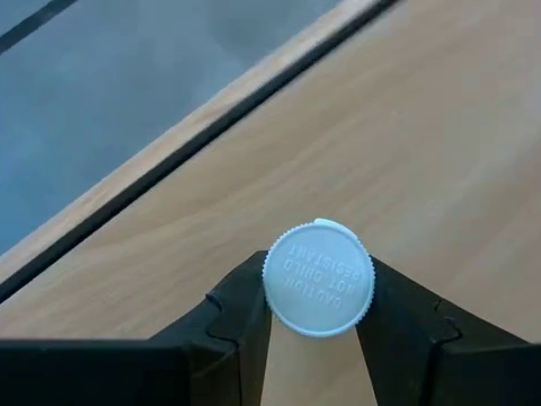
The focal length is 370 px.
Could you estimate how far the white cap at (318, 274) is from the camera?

about 82 mm

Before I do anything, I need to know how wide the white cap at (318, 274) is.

about 25 mm

